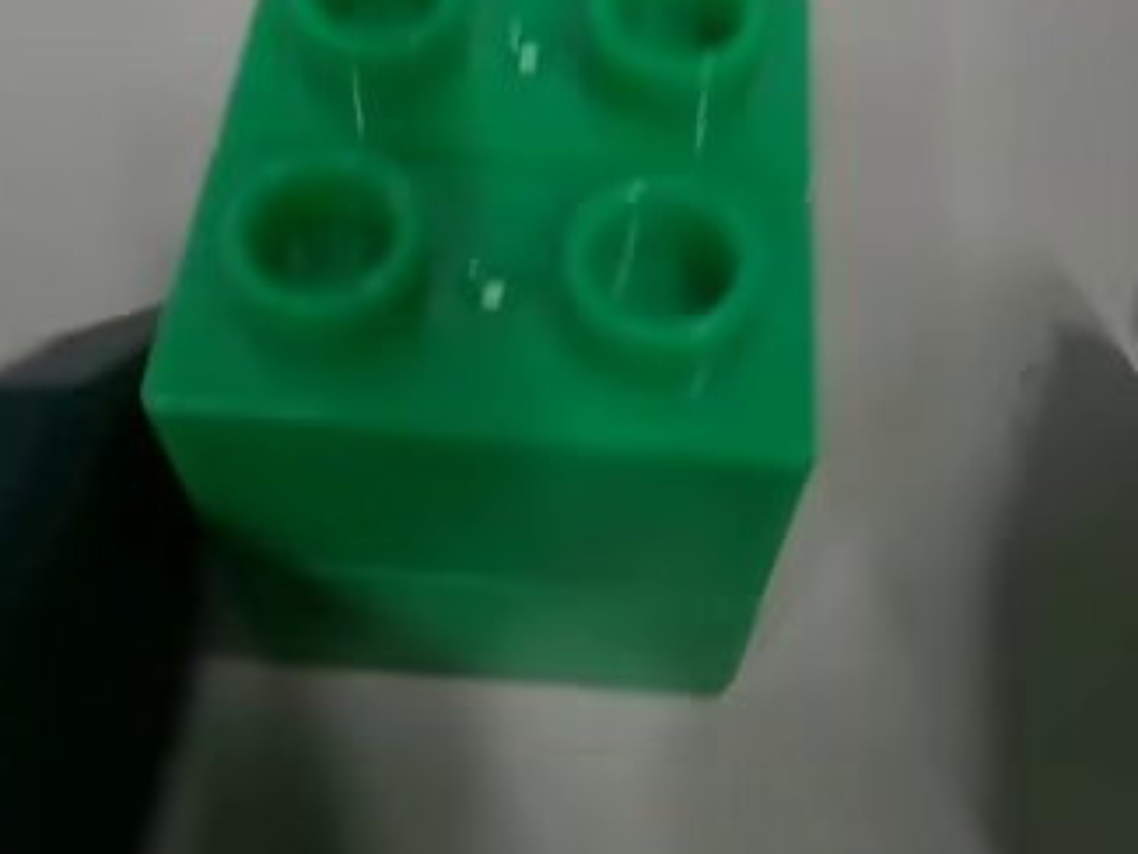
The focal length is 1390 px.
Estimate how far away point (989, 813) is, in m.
0.085
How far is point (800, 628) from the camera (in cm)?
9.2
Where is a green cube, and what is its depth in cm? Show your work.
Pixel: (481, 383)
Endpoints: (177, 283), (809, 330)
Size in pixels = sqrt((809 - 177)^2 + (330 - 283)^2) = 634 px
Physical size: about 3.2 cm
Depth = focal length * physical size / size in pixels = 1390 * 3.2 / 634 = 7.0 cm
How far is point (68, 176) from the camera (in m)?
0.107
